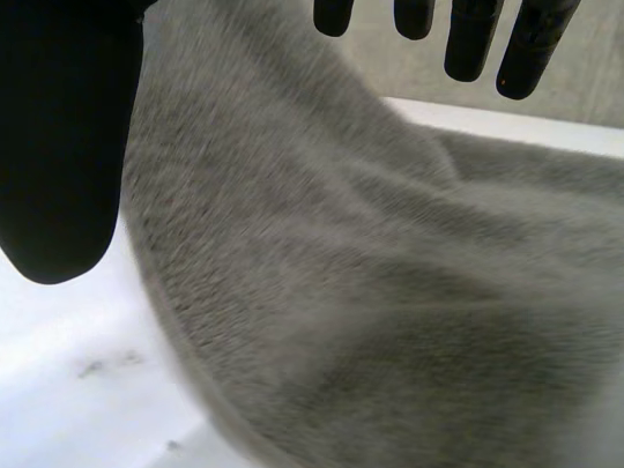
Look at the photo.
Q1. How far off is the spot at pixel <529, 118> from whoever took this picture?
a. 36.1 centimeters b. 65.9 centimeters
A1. b

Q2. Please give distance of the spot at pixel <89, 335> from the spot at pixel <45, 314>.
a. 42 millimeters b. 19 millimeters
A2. a

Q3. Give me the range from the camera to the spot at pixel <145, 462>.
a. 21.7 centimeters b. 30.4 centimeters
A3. a

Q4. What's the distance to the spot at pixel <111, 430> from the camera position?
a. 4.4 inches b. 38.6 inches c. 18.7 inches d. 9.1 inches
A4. d

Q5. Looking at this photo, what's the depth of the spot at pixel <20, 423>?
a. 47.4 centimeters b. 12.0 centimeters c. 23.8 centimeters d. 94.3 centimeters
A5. c

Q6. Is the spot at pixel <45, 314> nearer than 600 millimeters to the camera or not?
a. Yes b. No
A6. a

